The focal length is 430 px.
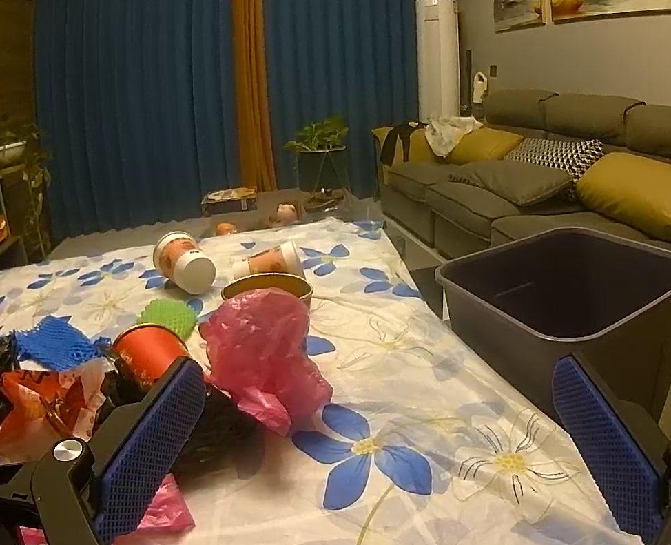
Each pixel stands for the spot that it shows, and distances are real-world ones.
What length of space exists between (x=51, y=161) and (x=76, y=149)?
0.260m

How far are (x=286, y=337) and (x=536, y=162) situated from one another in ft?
6.615

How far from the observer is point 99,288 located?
22.51 inches

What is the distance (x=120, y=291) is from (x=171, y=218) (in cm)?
290.4

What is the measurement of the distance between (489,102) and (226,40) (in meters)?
2.051

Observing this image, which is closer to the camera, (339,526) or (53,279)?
(339,526)

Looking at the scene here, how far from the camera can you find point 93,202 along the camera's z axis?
119.11 inches

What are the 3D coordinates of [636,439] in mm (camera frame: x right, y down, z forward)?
(57, 34, 63)

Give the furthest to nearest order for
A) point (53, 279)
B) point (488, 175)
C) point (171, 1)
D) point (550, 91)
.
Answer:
point (171, 1), point (550, 91), point (488, 175), point (53, 279)

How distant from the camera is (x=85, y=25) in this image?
2506 millimetres

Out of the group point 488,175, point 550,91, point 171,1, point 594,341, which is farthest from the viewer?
point 171,1

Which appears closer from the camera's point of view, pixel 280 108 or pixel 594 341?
pixel 594 341

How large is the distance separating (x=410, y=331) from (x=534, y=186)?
1575 millimetres

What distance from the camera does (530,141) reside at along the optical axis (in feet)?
7.043

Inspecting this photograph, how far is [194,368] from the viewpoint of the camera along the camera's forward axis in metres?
0.106

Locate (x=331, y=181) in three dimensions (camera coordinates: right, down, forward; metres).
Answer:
(-0.015, -0.321, 1.486)

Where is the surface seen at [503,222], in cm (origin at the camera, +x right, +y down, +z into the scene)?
(66.3, -19.5, 158.8)

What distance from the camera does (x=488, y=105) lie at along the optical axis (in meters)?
2.744

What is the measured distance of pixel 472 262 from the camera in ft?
1.579

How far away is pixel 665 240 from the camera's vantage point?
120.0 centimetres

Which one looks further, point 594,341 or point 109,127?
point 109,127

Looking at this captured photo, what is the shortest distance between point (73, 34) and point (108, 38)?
0.333 metres

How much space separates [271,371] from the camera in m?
0.297
